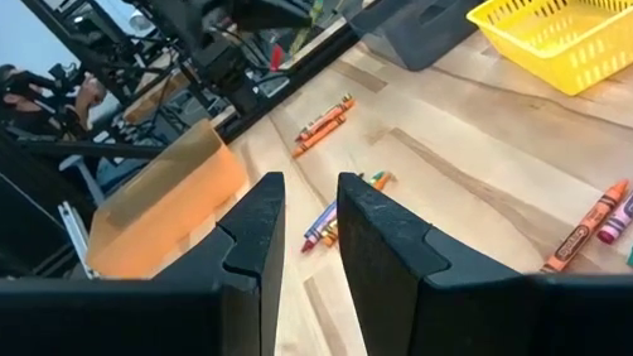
After mirroring the image left-to-right, on which side of the gripper, right or left, would the crayon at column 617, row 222 sit? left
Should a person facing the camera turn right to look at the crayon? no
The yellow bin at column 586, row 15 lands on which side, left or right, if the image is flipped top-to-bottom? right
